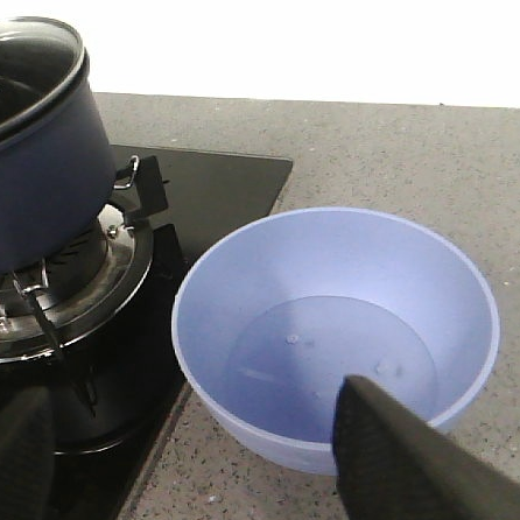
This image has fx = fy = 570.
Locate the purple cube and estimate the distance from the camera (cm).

I can't find the purple cube in this picture.

At which pixel can you see the light blue bowl, and how far away, in cm?

<337, 332>, 33.4 cm

